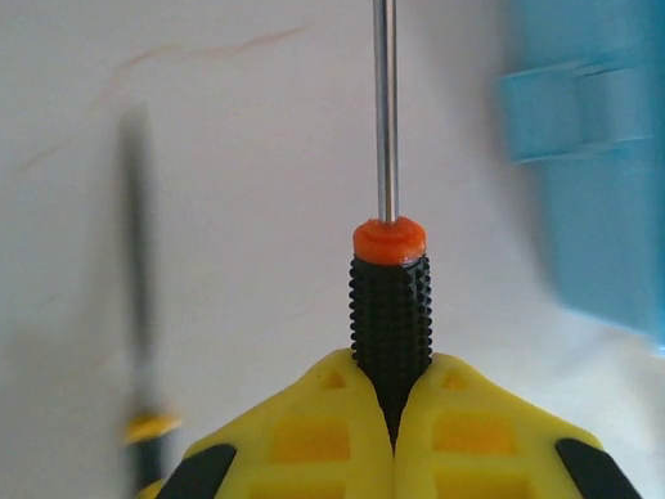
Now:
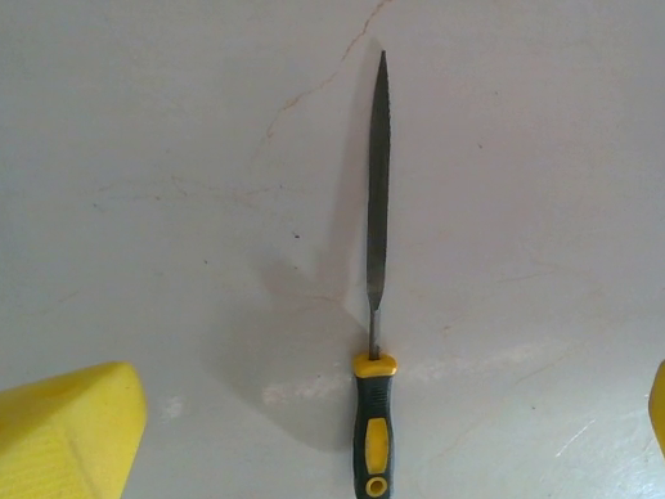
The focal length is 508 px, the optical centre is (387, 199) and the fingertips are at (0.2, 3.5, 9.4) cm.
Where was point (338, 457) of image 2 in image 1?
out of view
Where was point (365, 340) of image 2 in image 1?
[136, 403]
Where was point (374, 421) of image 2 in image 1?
[149, 488]
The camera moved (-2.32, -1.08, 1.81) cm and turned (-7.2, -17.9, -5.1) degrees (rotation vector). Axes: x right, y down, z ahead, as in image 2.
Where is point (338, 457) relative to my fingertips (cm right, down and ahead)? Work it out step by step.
Same point in image 1: out of view, so can't triangulate
Depth by eye: about 20.8 cm
Right of the camera = (x - centre x) * depth / focal length = (338 - 387) * 20.8 / 508 = -2.0 cm
Down from the camera = (y - centre y) * depth / focal length = (457 - 199) * 20.8 / 508 = 10.6 cm
Offset = (right, down, depth) - fingertips = (-2.0, 10.6, 20.8) - (0.2, 3.5, 9.4) = (-2.2, 7.1, 11.4) cm
Between the fingers? no
